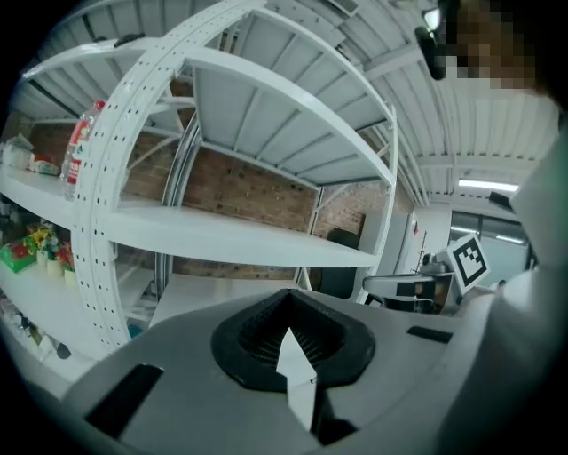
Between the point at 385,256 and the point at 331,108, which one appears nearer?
the point at 331,108

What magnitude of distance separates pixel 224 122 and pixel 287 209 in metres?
0.728

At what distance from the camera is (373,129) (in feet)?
4.200

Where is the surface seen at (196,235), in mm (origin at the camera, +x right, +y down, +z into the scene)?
(-164, 18, 222)

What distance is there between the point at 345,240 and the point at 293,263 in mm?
1065

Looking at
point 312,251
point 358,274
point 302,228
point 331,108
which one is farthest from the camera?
point 358,274

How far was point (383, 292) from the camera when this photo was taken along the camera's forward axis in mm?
154

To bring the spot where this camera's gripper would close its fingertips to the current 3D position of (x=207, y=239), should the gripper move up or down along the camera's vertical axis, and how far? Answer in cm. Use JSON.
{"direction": "up", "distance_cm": 2.8}

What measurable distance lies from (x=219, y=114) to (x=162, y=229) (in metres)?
0.506

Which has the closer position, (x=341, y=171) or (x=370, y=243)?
(x=341, y=171)

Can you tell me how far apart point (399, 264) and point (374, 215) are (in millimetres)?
606

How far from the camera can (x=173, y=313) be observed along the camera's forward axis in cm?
41.0

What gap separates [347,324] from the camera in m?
0.051

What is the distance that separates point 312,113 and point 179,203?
77.3 cm

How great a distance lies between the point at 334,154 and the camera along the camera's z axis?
56.0 cm

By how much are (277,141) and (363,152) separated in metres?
0.383

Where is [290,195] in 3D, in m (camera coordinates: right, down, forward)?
(0.047, -0.242, 1.048)

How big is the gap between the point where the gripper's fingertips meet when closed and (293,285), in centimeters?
101.0

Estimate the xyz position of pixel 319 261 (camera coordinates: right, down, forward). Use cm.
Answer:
(10.2, 10.5, 38.4)

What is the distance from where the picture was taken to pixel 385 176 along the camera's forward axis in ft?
1.680

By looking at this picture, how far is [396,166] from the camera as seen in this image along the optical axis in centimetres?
56.9

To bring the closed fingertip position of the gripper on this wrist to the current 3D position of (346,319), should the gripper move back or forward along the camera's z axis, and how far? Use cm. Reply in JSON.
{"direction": "back", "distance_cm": 5.5}

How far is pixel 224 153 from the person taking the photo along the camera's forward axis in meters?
0.723

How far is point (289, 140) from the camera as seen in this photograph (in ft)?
1.802

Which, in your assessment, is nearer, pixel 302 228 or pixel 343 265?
pixel 343 265

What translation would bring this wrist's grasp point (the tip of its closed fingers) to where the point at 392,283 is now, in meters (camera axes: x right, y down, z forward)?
(0.142, 0.026, 0.038)

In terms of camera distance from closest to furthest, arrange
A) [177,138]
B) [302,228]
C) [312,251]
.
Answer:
[312,251] < [177,138] < [302,228]
